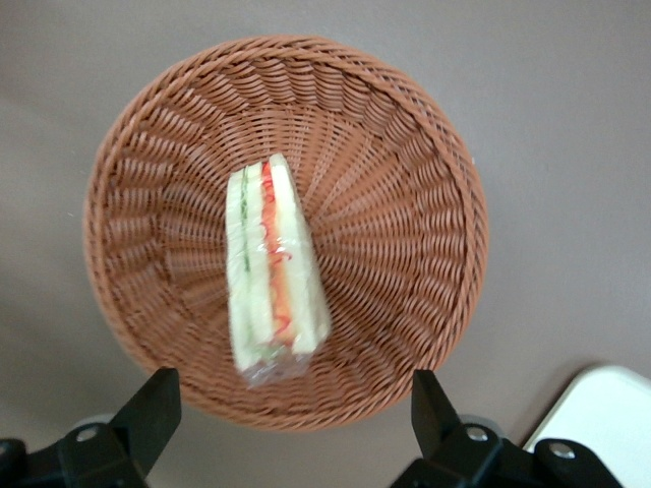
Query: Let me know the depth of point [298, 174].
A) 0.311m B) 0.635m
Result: A
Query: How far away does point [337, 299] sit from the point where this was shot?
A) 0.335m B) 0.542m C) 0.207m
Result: A
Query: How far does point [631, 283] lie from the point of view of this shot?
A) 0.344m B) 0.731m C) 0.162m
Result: A
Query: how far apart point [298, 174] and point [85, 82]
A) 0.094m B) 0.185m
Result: B
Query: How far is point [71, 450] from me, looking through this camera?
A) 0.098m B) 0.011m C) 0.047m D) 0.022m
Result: A
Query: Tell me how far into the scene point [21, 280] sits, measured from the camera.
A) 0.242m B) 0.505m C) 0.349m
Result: C
